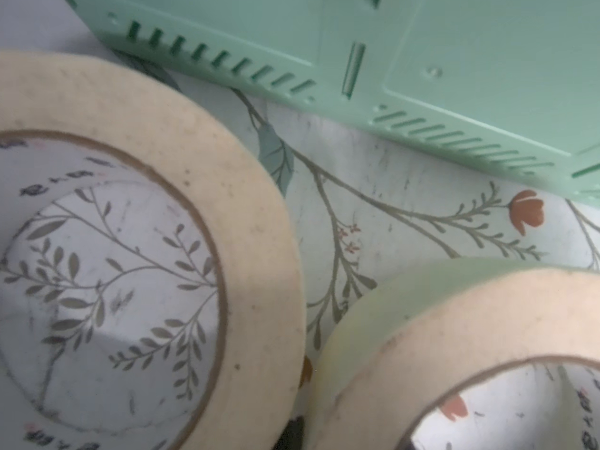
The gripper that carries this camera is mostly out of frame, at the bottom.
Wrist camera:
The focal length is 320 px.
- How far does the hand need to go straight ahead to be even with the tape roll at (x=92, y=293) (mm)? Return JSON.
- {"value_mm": 24}
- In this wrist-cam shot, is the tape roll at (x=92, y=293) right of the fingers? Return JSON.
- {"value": false}
